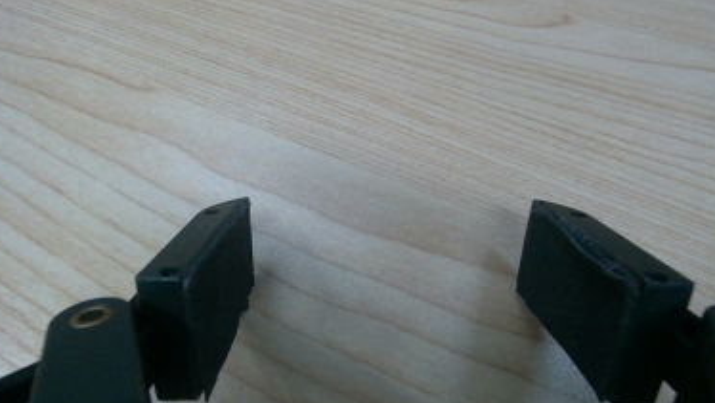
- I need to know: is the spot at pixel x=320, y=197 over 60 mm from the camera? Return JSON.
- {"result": true}
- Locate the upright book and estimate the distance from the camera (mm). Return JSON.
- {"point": null, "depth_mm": null}
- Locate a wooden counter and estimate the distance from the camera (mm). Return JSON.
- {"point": [371, 96], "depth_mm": 137}
